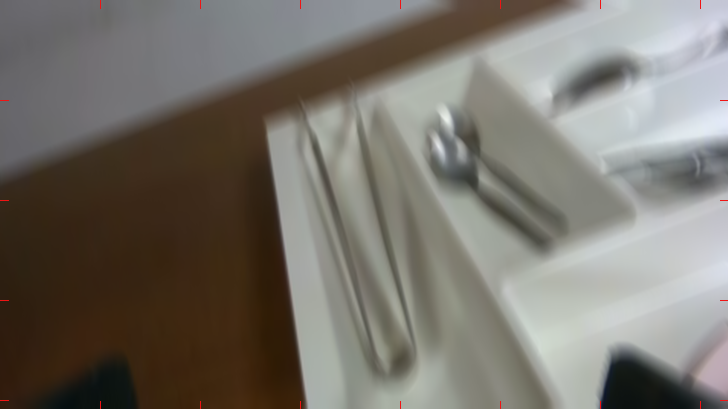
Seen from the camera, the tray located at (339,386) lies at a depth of twenty-one centimetres.
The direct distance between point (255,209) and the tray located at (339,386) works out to twenty-three centimetres.
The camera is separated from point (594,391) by twenty-two centimetres.
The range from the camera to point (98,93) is fifty-seven centimetres.
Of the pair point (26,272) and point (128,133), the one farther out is point (128,133).
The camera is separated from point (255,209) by forty centimetres.
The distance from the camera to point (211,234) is forty centimetres.
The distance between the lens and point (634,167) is thirty-one centimetres.
